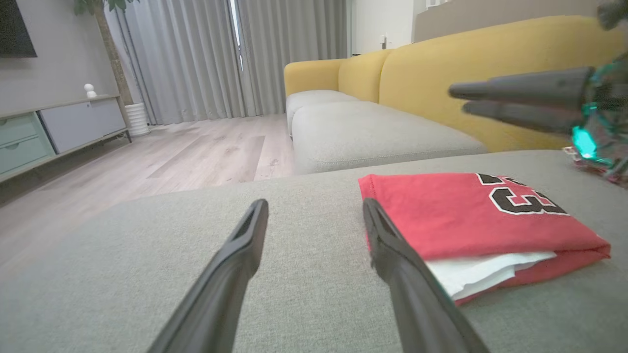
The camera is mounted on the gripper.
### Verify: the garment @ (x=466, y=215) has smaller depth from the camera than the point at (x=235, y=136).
Yes.

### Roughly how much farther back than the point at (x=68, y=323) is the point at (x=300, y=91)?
2.48 meters.

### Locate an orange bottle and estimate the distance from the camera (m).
No orange bottle visible.

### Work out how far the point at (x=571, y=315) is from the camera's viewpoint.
0.17 meters.

